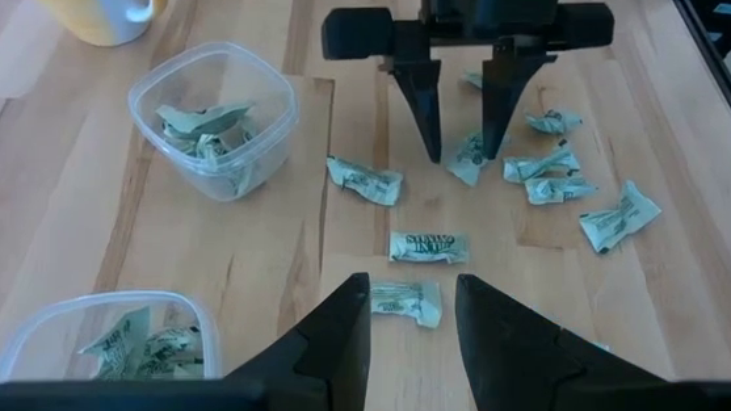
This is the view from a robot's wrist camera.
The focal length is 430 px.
> distance from camera to the green-and-white packet at <606, 226> in centimetres? A rough figure will do. Tell me briefly.
Roughly 30 cm.
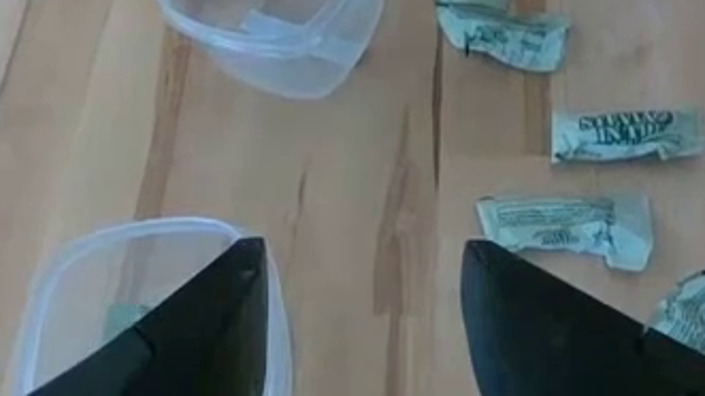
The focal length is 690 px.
> distance from camera to the green-and-white packet at <588, 226> in centimetres? A rough figure will do. Tell me briefly.
Roughly 24 cm.
